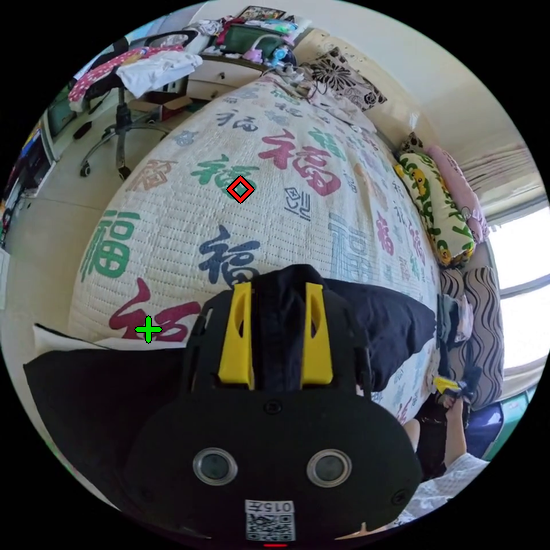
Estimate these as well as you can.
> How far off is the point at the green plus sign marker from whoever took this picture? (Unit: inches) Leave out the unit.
5.0
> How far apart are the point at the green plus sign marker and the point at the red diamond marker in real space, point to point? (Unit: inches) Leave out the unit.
8.2
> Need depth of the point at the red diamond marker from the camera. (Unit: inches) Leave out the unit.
8.0
